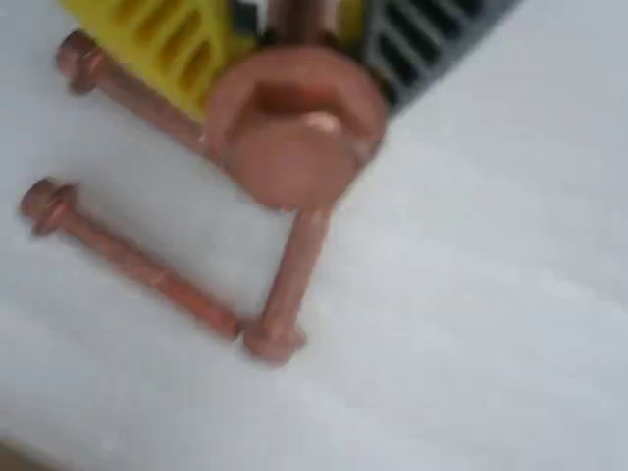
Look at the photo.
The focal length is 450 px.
what depth is the point at x=69, y=425 at
(in centimetres)
21.5 cm
What's the range from the camera to the point at x=26, y=372? (in centimetres)
22.0 cm
Estimate the distance from the camera to the point at x=217, y=447. (in centimetres)
21.9 cm
Let me know the depth of the point at x=52, y=386. (in centimetres)
22.0 cm
